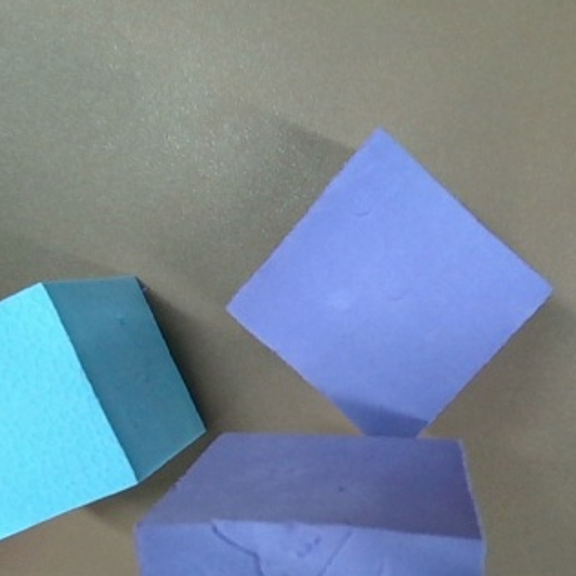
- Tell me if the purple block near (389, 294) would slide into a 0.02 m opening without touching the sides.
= Nope.
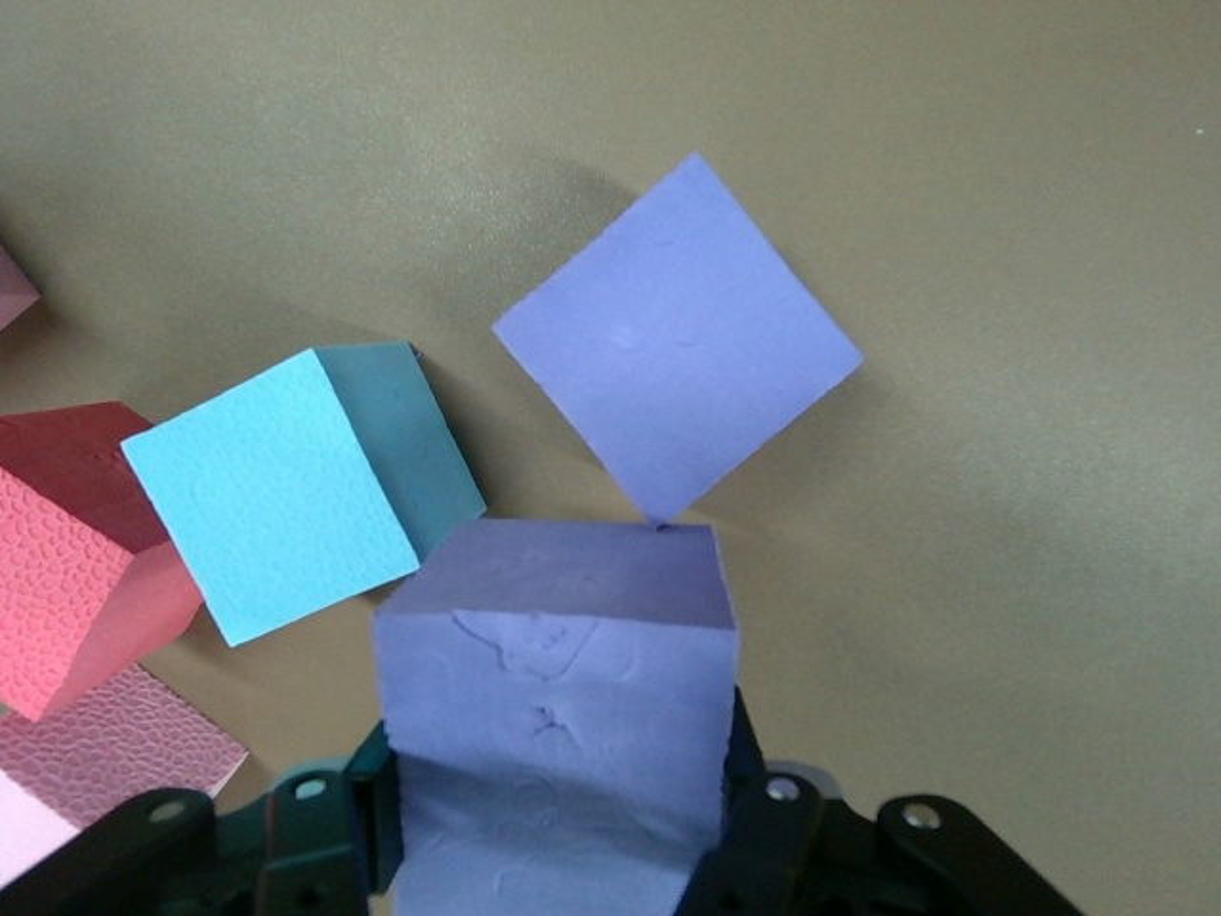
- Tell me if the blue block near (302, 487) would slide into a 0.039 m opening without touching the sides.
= Nope.
